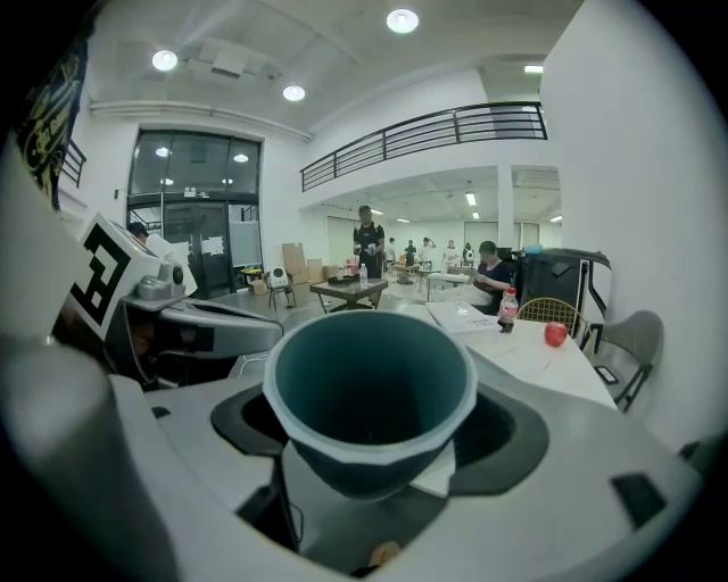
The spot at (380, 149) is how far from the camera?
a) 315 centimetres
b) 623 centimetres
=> a
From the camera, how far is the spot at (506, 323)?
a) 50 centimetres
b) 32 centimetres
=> a
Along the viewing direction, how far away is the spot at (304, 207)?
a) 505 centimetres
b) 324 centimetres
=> a
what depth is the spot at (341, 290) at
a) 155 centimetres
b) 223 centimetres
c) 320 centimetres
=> a
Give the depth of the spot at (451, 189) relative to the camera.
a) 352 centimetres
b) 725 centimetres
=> a
